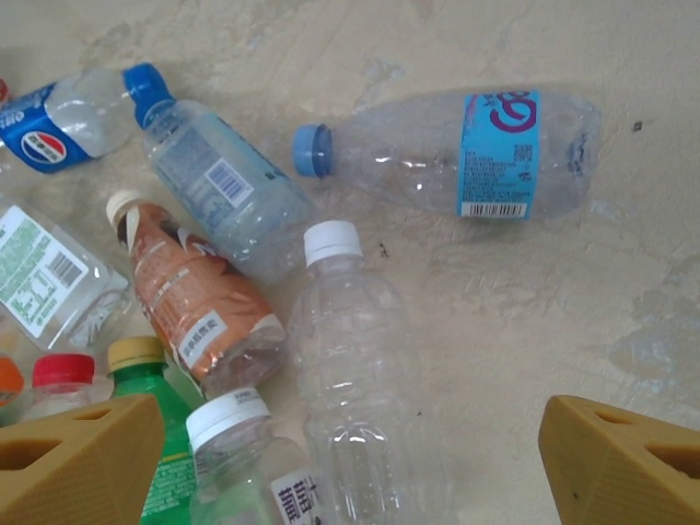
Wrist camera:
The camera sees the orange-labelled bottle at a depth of 220 mm.
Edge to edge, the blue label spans 38 mm.
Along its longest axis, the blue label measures 65 mm.
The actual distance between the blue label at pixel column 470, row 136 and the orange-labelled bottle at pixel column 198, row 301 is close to 160 mm.
